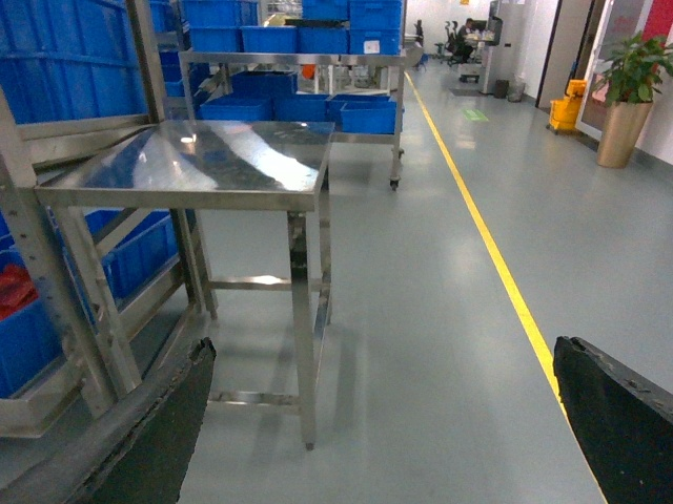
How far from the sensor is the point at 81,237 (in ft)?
2.861

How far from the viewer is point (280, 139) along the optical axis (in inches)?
45.06

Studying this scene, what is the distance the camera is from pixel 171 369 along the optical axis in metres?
0.086

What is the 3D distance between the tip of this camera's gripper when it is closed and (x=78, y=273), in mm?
996

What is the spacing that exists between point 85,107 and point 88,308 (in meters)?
0.527

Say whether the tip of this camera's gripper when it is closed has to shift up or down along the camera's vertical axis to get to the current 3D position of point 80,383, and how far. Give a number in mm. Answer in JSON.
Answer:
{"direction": "down", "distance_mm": 277}

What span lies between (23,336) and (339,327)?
1.032 metres

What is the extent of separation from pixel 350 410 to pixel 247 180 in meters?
0.817

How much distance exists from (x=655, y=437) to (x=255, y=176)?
2.821ft

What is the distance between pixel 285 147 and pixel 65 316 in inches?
24.97

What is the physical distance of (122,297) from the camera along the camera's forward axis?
1339 mm

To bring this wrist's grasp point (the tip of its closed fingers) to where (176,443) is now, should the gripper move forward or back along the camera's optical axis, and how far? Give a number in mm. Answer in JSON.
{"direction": "back", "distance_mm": 18}

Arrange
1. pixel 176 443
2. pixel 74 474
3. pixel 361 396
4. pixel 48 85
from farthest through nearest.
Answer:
pixel 361 396 > pixel 48 85 > pixel 176 443 > pixel 74 474

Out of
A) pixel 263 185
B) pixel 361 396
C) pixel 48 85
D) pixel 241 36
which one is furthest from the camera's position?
pixel 241 36

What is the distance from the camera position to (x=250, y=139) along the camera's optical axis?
114.5 cm

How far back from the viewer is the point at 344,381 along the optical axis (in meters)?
1.435

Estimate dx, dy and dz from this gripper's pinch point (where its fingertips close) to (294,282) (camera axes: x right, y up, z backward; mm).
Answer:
(-110, -23, -796)

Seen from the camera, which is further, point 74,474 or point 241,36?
point 241,36

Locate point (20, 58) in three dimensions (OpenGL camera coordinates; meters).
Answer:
(-0.747, 0.474, -0.981)

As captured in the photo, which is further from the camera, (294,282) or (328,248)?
(328,248)

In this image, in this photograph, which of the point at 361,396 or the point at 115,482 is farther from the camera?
the point at 361,396

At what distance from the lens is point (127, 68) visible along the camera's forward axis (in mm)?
1255

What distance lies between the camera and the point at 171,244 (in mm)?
1652

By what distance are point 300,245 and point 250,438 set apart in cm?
69.3

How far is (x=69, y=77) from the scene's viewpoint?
40.93 inches

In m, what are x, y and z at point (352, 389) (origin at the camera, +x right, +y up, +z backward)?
(0.033, -0.424, -1.406)

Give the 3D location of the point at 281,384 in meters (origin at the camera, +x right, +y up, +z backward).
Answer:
(-0.206, -0.414, -1.417)
